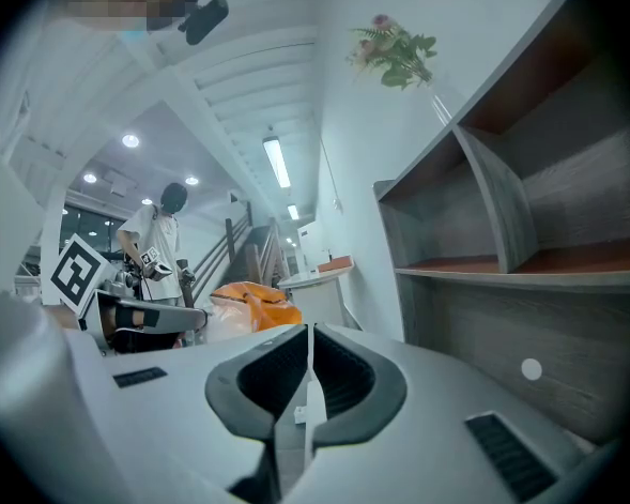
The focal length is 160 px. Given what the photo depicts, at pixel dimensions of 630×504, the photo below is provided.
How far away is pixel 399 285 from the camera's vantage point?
0.437 meters

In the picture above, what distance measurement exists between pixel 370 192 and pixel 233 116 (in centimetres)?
185.3

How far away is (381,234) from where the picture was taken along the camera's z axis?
78.6 cm

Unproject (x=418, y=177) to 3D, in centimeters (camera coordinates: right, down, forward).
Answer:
(23.5, -16.8, 30.8)

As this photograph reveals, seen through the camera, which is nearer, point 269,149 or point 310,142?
point 269,149

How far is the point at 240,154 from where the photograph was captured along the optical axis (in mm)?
2067

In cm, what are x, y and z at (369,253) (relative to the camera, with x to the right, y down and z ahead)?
(34.9, 0.8, 100.6)

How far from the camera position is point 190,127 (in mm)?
1179

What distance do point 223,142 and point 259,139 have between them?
1.733 feet

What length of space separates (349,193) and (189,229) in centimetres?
319.4

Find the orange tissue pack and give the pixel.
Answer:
(257,303)

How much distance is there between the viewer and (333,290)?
3.307ft

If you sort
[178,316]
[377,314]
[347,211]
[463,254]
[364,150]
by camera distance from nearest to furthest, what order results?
1. [178,316]
2. [463,254]
3. [364,150]
4. [377,314]
5. [347,211]

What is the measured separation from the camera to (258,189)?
2.908 metres

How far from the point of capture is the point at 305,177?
10.170 ft

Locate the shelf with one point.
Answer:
(508, 261)

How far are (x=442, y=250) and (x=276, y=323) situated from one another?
443 millimetres

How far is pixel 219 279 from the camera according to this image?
3406 mm

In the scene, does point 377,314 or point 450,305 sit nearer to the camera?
point 450,305
